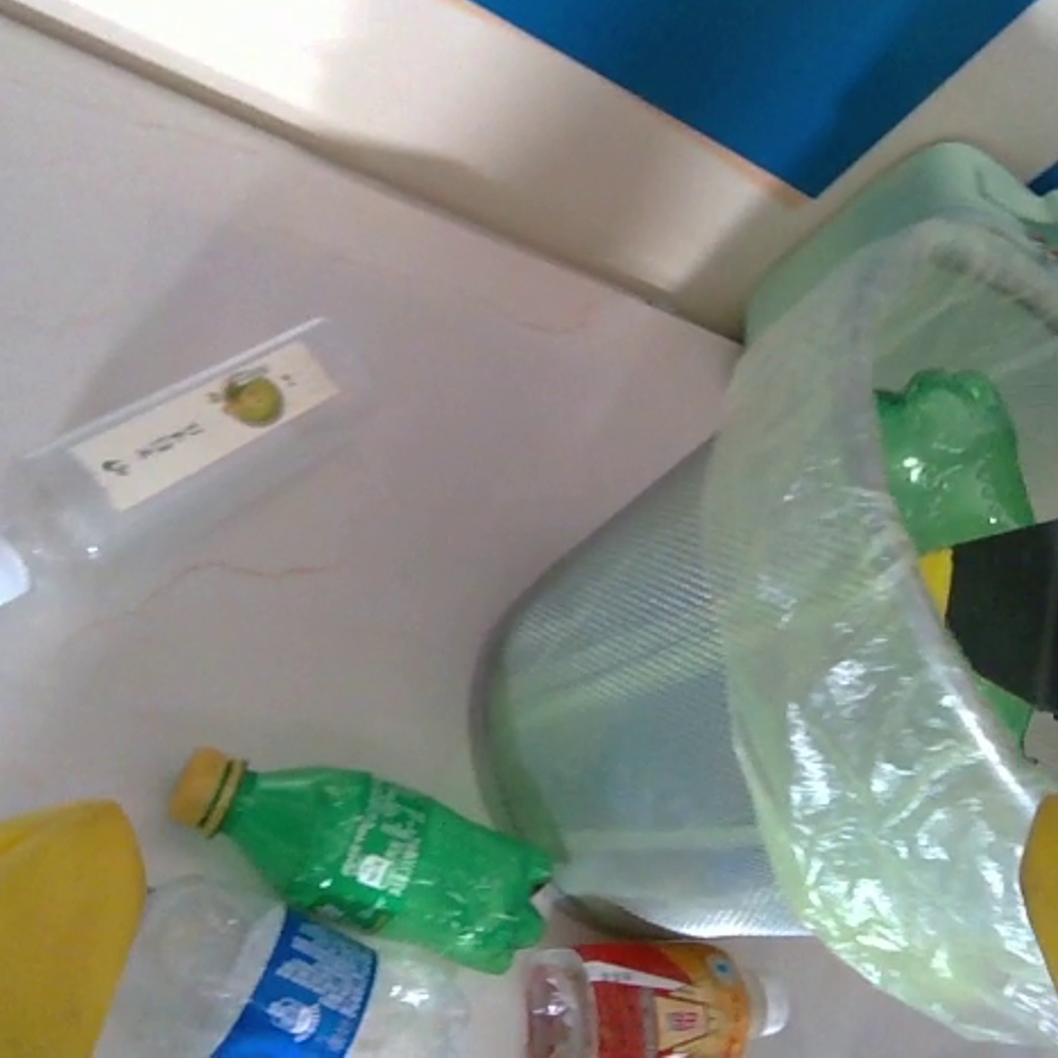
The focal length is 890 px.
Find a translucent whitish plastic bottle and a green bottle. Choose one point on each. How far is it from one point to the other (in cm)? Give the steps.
Translucent whitish plastic bottle: pixel (103, 504), depth ~ 34.9 cm
Green bottle: pixel (354, 848), depth ~ 34.5 cm
Difference across the image ~ 16.7 cm
Depth difference = 34.9 - 34.5 = 0.4 cm
Straight-line distance = sqrt(difference across the image**2 + depth difference**2) = sqrt(16.7**2 + 0.4**2) = 16.7 cm
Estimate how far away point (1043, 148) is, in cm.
62.8
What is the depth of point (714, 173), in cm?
63.7
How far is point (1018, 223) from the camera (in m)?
0.59
